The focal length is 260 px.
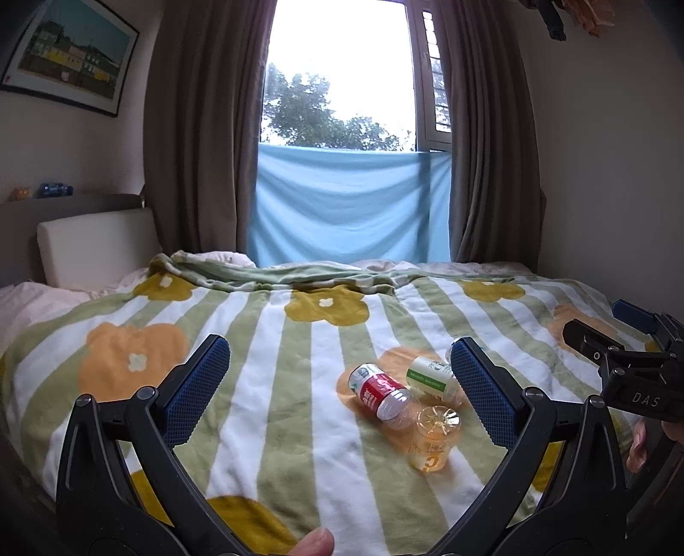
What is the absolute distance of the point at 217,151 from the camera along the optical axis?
39.74 inches

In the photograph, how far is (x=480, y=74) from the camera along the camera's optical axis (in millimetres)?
908

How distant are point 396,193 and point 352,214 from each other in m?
0.25

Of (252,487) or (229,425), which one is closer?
(252,487)

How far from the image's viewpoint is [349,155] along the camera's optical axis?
126.2 cm

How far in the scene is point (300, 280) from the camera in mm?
898

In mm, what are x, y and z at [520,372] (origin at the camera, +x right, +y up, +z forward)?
(385, -225, 437)

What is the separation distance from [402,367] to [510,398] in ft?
1.62

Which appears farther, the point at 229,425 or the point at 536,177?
the point at 536,177

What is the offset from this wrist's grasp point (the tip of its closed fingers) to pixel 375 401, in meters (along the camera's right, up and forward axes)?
(0.053, -0.168, 0.232)

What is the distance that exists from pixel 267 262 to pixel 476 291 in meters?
1.00

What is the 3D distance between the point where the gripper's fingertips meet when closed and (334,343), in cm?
49.5

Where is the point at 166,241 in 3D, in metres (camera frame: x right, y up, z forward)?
(-0.854, 0.129, 1.091)

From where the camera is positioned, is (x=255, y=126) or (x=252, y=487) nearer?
(x=252, y=487)

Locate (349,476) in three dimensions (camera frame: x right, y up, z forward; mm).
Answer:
(12, -277, 271)

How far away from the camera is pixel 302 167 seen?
4.117ft

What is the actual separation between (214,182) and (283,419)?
3.373ft

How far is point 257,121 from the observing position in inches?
42.05

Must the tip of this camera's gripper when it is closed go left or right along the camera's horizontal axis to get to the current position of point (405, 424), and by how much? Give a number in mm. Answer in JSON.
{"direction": "right", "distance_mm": 98}

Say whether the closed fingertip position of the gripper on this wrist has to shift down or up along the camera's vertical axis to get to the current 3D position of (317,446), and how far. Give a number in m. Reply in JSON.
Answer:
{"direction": "down", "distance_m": 0.223}

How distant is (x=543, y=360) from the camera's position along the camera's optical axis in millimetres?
443

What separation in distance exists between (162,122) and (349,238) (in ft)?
3.86

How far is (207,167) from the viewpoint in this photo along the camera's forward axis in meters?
1.02

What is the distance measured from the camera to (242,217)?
1.17 m

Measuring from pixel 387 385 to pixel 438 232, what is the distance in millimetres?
1160

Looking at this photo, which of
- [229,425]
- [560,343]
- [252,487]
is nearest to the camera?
[252,487]

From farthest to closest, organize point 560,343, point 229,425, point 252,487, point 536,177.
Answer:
point 536,177
point 560,343
point 229,425
point 252,487
